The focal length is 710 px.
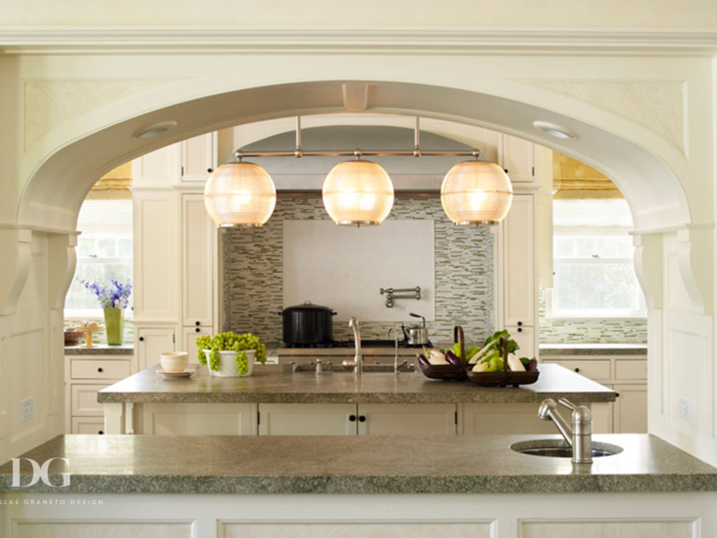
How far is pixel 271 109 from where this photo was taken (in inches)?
102

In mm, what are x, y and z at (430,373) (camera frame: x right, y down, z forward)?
(402, 581, 3919)

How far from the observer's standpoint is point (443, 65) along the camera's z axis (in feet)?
7.53

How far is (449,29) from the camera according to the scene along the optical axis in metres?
2.23

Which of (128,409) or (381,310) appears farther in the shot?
(381,310)

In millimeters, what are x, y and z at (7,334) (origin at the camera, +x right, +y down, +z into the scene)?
(-1157, 215, 2317)

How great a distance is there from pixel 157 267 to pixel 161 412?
233 centimetres

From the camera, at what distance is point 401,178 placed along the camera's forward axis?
5.70 meters

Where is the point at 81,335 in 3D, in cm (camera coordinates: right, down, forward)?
(-239, 57, 607)

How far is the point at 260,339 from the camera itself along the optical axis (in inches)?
251

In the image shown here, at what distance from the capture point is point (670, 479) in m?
2.21

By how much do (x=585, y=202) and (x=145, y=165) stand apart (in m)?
3.89

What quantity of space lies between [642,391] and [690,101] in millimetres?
4018

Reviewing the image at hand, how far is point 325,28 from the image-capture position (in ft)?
7.32

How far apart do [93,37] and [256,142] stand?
3.38m

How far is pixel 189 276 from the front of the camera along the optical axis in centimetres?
578

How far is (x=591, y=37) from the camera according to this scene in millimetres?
2251

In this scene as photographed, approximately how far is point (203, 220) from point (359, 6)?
148 inches

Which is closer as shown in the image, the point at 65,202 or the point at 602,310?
the point at 65,202

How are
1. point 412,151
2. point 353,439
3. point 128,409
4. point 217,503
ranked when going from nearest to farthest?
point 217,503 < point 353,439 < point 128,409 < point 412,151

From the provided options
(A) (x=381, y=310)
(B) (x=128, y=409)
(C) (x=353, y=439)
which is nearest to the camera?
(C) (x=353, y=439)

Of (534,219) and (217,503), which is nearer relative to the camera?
(217,503)

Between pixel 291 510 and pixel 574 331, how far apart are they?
4759mm
